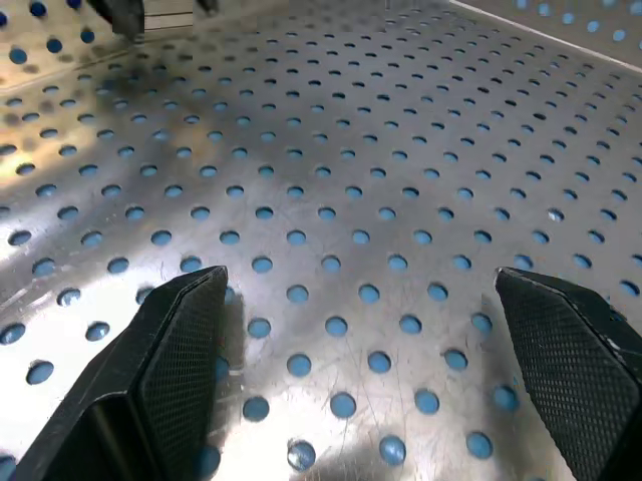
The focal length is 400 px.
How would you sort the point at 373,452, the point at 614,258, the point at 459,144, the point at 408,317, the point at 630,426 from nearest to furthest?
the point at 630,426, the point at 373,452, the point at 408,317, the point at 614,258, the point at 459,144

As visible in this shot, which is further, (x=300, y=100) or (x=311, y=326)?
(x=300, y=100)

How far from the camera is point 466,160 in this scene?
16.1cm

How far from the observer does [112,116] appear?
160 mm

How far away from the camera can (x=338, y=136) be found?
16.4 centimetres

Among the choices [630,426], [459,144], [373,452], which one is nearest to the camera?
[630,426]

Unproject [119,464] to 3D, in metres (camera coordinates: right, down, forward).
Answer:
(-0.029, 0.034, 0.059)

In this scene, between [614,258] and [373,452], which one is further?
[614,258]

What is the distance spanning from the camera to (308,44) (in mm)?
215

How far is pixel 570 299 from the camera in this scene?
0.076 m

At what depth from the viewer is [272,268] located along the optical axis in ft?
0.395

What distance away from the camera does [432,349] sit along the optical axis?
0.355 ft

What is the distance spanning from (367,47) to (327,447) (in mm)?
201

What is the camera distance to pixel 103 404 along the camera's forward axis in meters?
0.056

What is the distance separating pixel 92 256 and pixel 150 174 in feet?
0.124

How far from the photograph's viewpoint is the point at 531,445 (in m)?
0.095

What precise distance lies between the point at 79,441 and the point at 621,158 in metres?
0.216

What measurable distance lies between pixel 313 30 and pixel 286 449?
0.705 ft

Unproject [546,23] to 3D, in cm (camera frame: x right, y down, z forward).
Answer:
(14.7, -13.8, 24.5)

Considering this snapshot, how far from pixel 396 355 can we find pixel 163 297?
63 mm

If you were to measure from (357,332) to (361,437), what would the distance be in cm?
2.7

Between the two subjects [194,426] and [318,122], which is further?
[318,122]

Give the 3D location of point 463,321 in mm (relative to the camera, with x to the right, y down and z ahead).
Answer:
(44, 24, 114)
